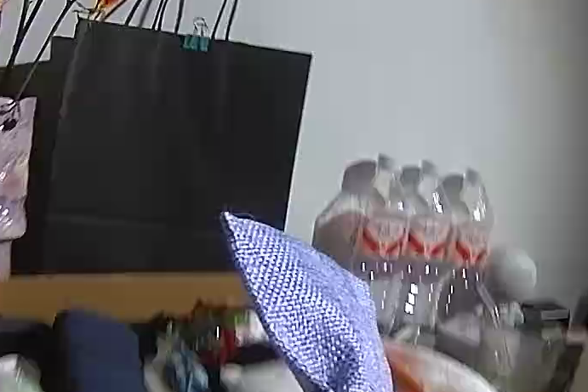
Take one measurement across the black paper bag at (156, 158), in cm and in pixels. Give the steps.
Physical size ~ 24.6 cm
Edges: (54, 143), (290, 179)
Size in the image = sqrt((290 - 54)**2 + (179 - 143)**2) = 239 px
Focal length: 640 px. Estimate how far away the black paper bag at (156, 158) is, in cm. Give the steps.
Distance = focal length * physical size / size in the image = 640 * 24.6 / 239 = 65.9 cm
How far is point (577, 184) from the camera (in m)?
0.907
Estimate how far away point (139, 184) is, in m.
0.622
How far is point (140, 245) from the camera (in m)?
0.635
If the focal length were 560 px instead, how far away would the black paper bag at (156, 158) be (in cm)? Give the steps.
Distance = focal length * physical size / size in the image = 560 * 24.6 / 239 = 57.6 cm
